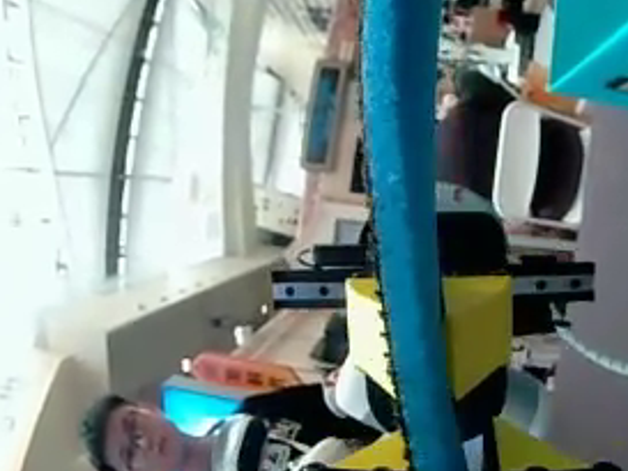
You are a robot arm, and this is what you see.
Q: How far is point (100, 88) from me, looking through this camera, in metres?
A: approx. 6.86 metres
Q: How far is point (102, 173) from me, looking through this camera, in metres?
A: approx. 7.15 metres
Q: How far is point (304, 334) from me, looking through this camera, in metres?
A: approx. 6.48 metres
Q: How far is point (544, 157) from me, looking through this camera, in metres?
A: approx. 1.58 metres
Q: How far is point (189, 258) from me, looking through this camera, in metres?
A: approx. 8.01 metres
